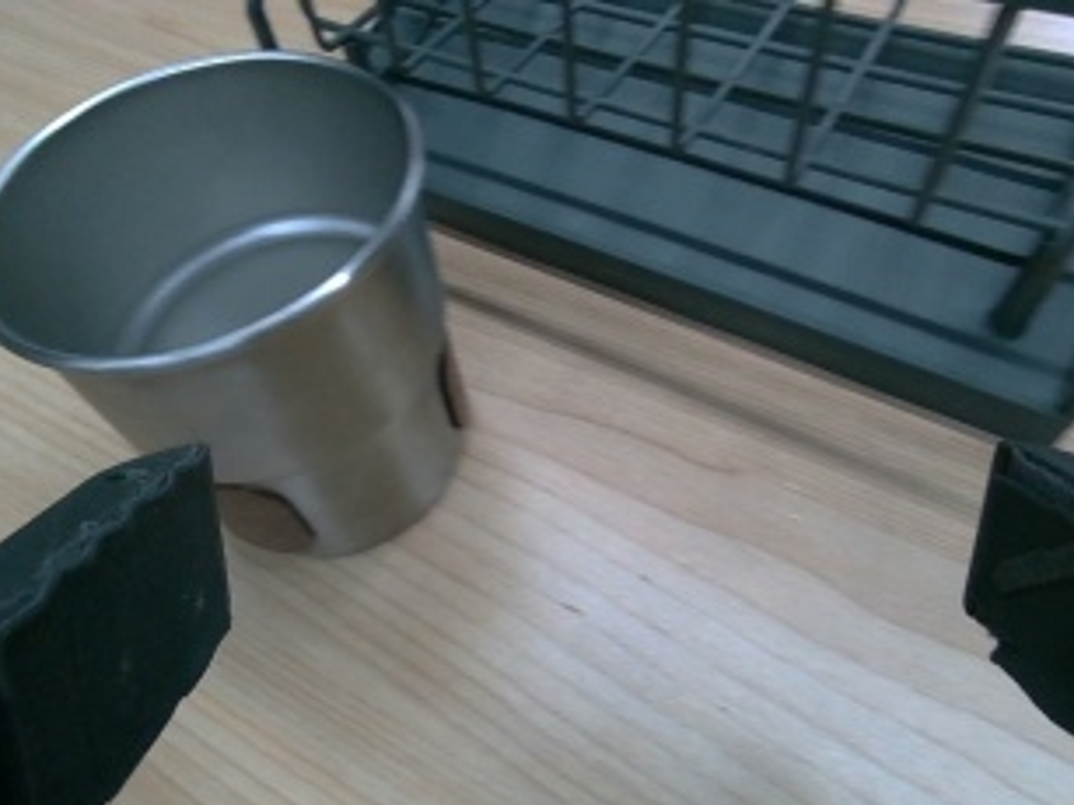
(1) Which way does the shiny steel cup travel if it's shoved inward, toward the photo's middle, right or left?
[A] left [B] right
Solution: B
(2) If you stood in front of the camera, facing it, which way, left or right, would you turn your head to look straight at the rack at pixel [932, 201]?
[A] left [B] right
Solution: A
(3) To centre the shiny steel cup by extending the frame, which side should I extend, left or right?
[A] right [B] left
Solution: B
